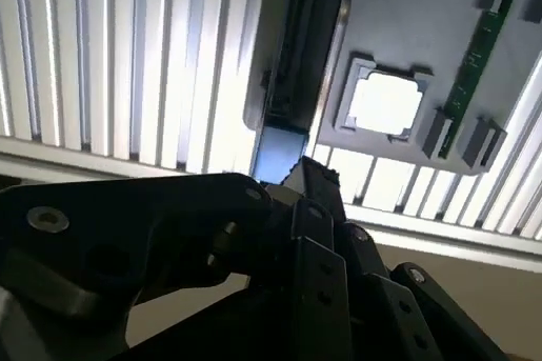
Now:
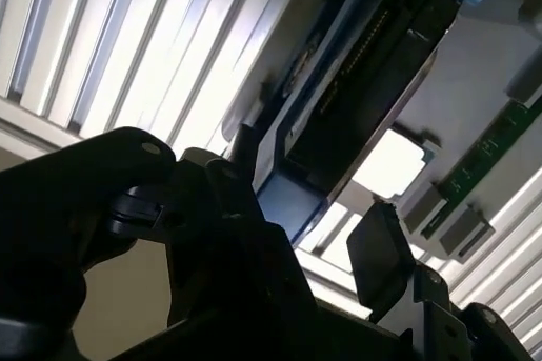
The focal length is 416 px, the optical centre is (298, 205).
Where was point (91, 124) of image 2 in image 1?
[145, 150]
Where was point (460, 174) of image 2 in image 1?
[457, 92]
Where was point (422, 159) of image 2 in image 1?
[418, 90]
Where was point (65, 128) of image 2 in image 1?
[128, 160]
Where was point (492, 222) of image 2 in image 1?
[507, 126]
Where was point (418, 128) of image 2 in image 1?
[405, 65]
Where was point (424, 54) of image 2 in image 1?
[336, 6]
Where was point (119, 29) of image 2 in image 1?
[143, 69]
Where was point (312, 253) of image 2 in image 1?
[353, 203]
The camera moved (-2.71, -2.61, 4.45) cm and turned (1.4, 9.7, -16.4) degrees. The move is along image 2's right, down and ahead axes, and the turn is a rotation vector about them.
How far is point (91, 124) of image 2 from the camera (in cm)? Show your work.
In image 1: (145, 150)
Lens distortion: small
Without the rotation = (145, 150) rotated by (-1.4, -9.7, 16.4) degrees = (84, 102)
Disparity in y = 102 - 124 = -22 px
Pixels from centre = 102 - 205 = -103 px
Depth = (focal length * move down - pixels from centre * move ahead) / disparity = (416 * (-2.61) - (-103) * 4.45) / (-22) = (-1085.76 - (-458.35)) / (-22) = -627.41 / (-22) = 28.5 cm
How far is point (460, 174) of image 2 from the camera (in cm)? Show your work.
In image 1: (457, 92)
Lens distortion: small
Without the rotation = (457, 92) rotated by (-1.4, -9.7, 16.4) degrees = (403, 145)
Disparity in x = 403 - 460 = -57 px
Pixels from centre = 403 - 298 = 105 px
Depth = (focal length * move right - pixels from centre * move ahead) / disparity = (416 * (-2.71) - 105 * 4.45) / (-57) = (-1127.36 - 467.25) / (-57) = -1594.61 / (-57) = 28.0 cm
